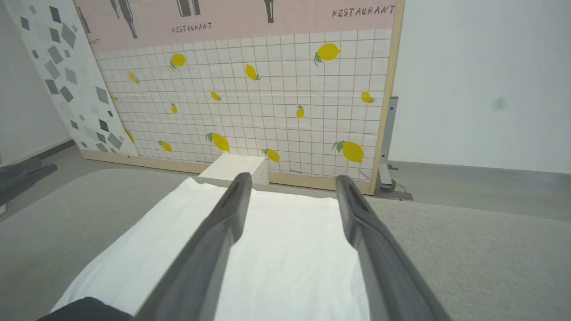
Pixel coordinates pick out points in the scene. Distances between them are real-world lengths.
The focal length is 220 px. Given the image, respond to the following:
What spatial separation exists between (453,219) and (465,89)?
2.348 ft

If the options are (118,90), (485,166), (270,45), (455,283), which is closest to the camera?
(455,283)

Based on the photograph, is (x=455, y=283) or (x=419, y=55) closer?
(x=455, y=283)

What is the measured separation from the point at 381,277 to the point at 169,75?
43.00 inches

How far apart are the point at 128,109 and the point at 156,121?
0.171 m

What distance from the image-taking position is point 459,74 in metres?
0.771

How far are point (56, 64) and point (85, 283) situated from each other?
141.9 centimetres

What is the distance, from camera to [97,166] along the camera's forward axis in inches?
53.32

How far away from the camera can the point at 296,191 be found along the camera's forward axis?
41.4cm

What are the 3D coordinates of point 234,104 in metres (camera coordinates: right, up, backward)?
(-0.209, 0.235, -0.910)

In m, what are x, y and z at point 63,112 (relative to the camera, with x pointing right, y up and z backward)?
(-1.334, 0.289, -1.254)

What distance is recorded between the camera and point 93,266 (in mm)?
275

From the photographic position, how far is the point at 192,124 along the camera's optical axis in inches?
40.55

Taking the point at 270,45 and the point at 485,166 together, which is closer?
the point at 270,45

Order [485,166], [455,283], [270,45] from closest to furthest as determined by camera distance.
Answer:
[455,283] → [270,45] → [485,166]

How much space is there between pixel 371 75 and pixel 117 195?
0.762 m

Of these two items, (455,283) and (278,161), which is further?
(278,161)

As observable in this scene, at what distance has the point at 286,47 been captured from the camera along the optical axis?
2.435 feet

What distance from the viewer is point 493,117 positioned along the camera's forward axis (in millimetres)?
802

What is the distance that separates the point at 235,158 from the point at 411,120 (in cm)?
77.8

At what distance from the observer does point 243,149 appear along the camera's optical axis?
101.6 centimetres

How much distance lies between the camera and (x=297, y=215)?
1.127 feet

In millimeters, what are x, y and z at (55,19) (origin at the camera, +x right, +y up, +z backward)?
(-1065, 655, -936)
